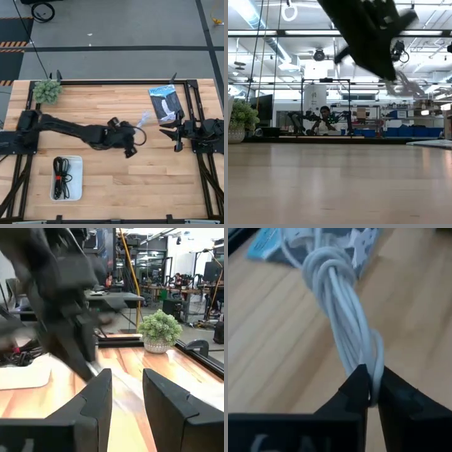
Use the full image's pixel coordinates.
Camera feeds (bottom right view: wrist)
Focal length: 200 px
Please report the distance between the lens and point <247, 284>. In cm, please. Approximately 34.1 centimeters.
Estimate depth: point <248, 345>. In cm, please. The depth is 28.5 centimeters.
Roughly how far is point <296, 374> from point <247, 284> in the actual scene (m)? Roughly 0.186 meters in a straight line.
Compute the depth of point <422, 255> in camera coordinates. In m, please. 0.320 meters, roughly.
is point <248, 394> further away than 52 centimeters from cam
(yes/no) no
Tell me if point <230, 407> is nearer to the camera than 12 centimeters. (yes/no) no
